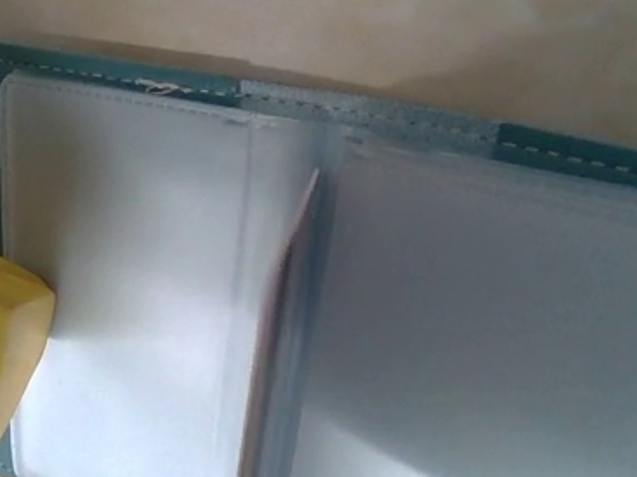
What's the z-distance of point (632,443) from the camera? 0.118 m
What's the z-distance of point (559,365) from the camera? 0.115 m
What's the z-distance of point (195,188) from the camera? 0.118 m
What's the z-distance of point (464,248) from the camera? 0.114 m
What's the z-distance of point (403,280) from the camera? 0.117 m
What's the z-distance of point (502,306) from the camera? 0.114 m
